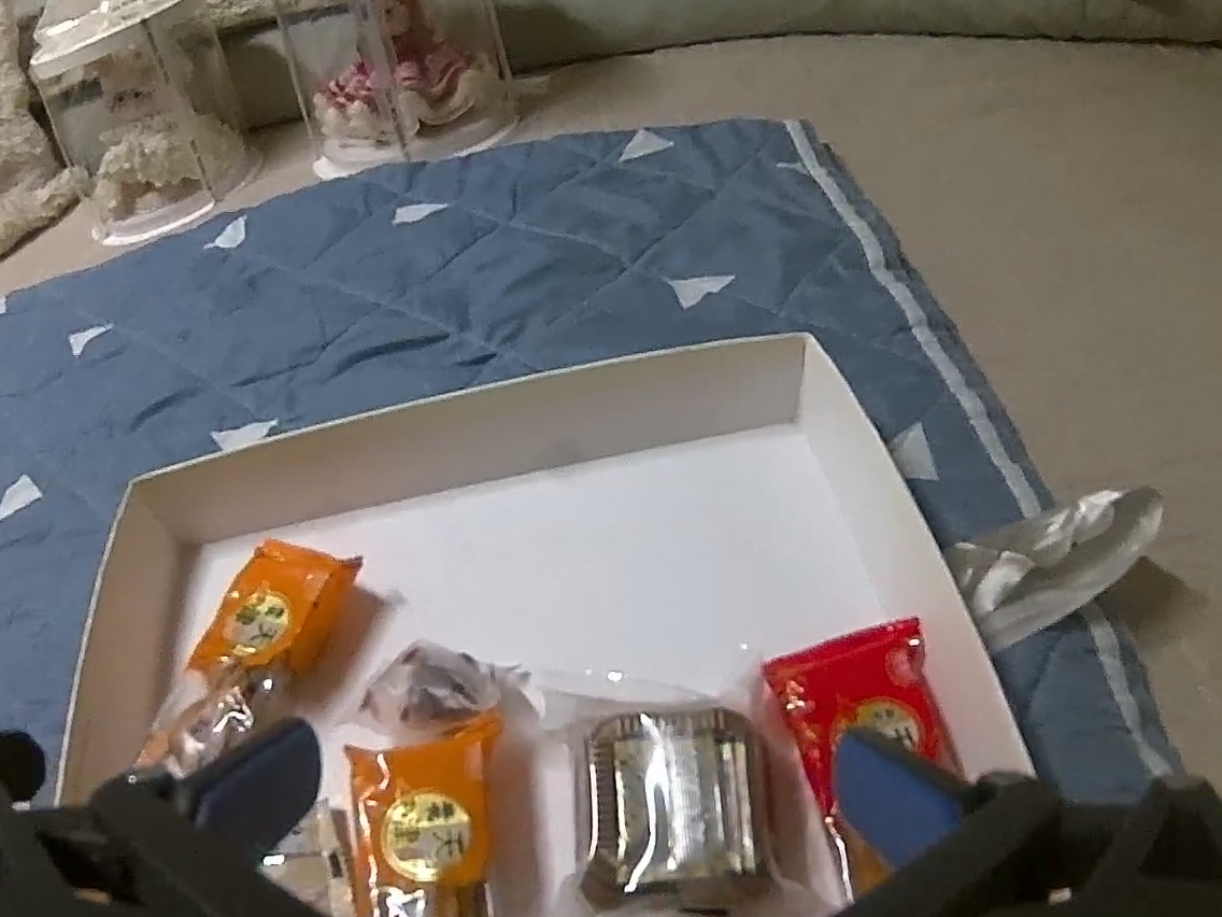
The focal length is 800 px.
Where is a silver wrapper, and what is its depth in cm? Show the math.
Location: (673, 785)
Opposite edges: (587, 809), (765, 809)
Apparent size = 765 - 587 = 178 px
Actual size ≈ 5.3 cm
Distance from the camera = focal length * actual size / apparent size = 800 * 5.3 / 178 = 23.8 cm
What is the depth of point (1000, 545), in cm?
29.1
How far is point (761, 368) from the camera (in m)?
0.339
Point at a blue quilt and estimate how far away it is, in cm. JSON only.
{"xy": [16, 415], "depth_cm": 46.9}
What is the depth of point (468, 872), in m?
0.229
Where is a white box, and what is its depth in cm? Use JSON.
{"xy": [673, 518], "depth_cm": 33.9}
